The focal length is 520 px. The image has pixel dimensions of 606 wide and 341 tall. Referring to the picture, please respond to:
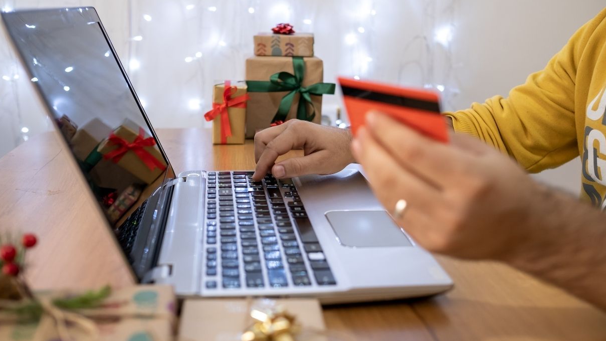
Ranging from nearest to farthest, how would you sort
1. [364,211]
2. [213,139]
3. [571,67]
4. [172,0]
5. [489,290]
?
1. [489,290]
2. [364,211]
3. [571,67]
4. [213,139]
5. [172,0]

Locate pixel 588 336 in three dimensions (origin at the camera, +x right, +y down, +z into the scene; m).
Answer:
(0.26, 0.15, 0.49)

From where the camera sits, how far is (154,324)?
0.42 m

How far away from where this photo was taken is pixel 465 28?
1.98m

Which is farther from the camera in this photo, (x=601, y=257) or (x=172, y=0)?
(x=172, y=0)

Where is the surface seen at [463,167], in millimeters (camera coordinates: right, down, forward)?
(122, -2, 397)

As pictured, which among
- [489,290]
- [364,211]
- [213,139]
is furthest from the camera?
[213,139]

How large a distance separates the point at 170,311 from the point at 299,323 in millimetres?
109

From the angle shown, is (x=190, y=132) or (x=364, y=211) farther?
(x=190, y=132)

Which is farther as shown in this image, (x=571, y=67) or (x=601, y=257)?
(x=571, y=67)

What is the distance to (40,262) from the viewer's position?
60 centimetres

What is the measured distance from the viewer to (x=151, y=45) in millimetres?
1850

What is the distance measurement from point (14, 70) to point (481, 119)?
1573mm

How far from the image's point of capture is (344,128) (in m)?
0.97

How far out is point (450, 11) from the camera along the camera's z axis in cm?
197

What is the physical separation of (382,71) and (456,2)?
0.37 meters

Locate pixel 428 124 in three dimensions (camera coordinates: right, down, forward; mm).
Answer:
(100, -37, 418)

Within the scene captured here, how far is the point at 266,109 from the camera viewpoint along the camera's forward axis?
4.11 feet

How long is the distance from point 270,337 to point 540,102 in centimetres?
80

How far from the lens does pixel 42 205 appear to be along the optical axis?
30.3 inches

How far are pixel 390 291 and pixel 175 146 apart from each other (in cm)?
77

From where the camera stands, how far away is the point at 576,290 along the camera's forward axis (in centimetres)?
49

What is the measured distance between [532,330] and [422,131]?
22 centimetres
